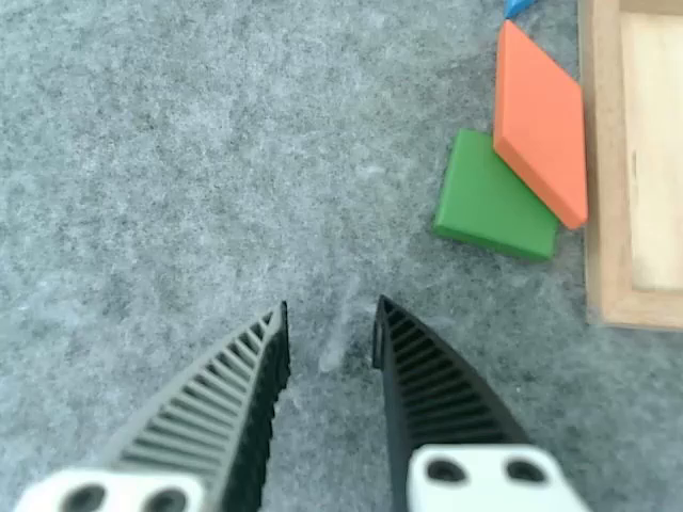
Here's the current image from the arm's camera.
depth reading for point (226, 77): 16.6 cm
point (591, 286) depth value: 14.9 cm
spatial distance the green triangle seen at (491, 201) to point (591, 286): 4.1 cm
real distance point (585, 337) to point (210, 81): 14.7 cm
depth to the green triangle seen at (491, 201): 14.6 cm
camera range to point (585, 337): 14.8 cm
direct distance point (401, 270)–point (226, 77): 8.9 cm
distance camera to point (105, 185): 15.9 cm
